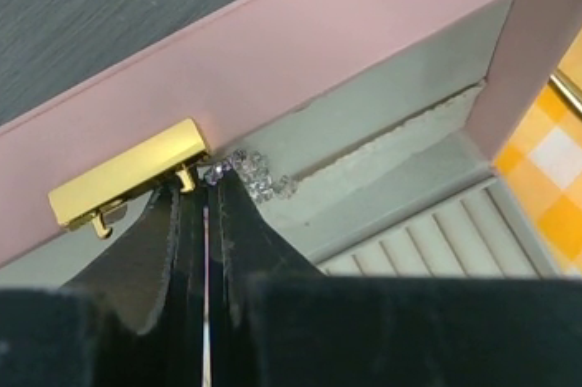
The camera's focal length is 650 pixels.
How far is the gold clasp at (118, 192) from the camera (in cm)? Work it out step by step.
True size ≈ 3.1 cm
Edges: (59, 224), (205, 146)
Apparent size = √((205 - 59)² + (224 - 146)²) = 166 px
Depth = focal length × true size / apparent size = 650 × 3.1 / 166 = 12.1 cm
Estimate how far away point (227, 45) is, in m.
0.133
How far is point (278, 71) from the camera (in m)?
0.129
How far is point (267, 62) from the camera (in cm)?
13.0
